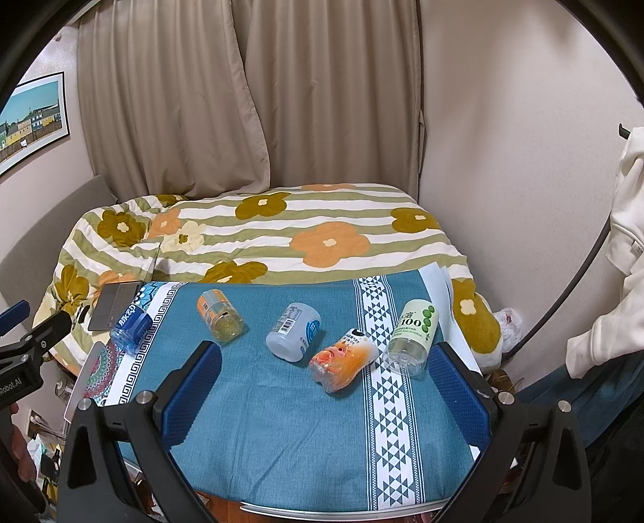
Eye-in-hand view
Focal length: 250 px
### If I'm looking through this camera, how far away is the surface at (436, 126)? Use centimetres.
101.4 centimetres

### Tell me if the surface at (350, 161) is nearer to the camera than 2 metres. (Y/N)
Y

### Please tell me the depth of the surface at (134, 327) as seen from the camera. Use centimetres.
35.1 centimetres

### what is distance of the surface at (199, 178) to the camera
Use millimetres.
1337 millimetres

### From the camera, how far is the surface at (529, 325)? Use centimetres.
57.3 centimetres

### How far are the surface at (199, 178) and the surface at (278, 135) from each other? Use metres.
0.568 metres

